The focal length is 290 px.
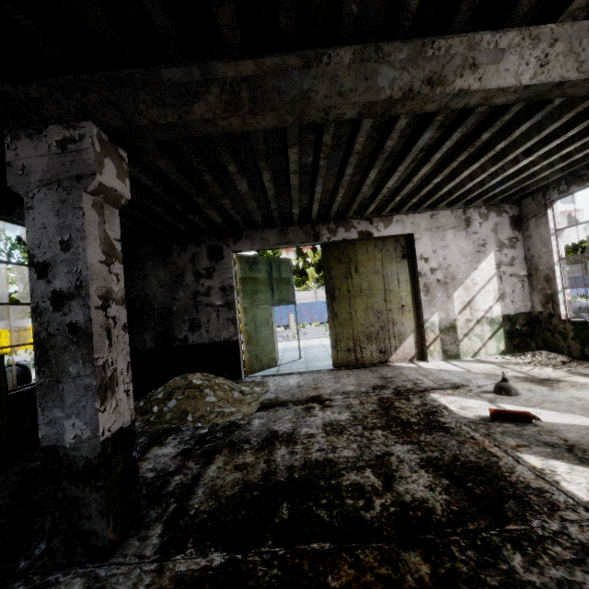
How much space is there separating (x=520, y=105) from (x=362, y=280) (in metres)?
5.62

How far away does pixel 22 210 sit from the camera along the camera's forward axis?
18.7 ft

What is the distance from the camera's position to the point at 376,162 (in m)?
5.35

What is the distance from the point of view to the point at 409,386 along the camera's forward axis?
21.6 feet

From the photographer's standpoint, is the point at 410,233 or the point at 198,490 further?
the point at 410,233

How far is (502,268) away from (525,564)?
27.9 feet

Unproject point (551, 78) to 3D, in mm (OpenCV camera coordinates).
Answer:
(2438, -2045, 2791)

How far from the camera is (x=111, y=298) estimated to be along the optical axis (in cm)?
296

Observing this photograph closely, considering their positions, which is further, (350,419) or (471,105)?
(350,419)

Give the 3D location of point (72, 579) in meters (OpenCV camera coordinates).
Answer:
(-1.83, 2.35, 2.43)

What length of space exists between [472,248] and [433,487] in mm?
7697

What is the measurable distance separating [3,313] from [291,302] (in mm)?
49415

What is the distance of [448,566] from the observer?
2219 millimetres

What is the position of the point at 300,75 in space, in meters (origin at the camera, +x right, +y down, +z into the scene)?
(0.06, -2.04, 2.74)

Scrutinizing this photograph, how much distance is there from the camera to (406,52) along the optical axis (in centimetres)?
268

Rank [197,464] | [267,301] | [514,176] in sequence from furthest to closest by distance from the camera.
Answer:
[267,301] → [514,176] → [197,464]

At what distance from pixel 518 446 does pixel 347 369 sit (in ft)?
17.2

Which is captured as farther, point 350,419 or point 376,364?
point 376,364

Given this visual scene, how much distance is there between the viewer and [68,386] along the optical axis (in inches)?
104

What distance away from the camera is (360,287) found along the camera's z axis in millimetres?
9141

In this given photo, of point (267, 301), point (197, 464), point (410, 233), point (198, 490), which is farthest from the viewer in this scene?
point (267, 301)

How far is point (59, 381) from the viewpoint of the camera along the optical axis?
2.63 meters

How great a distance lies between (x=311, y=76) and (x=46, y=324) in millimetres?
3317
